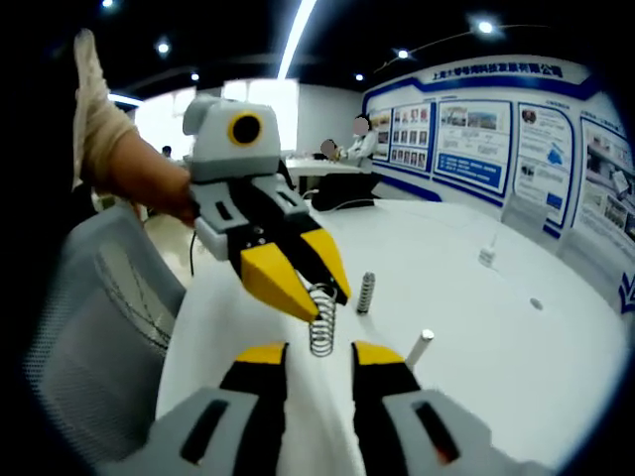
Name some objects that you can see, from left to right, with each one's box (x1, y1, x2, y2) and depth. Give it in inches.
blue white wall poster: [369, 109, 391, 162], 137.9 in
blue white wall poster: [390, 103, 432, 172], 109.1 in
white cylindrical rod: [405, 329, 435, 371], 5.8 in
blue white wall poster: [435, 100, 511, 196], 67.0 in

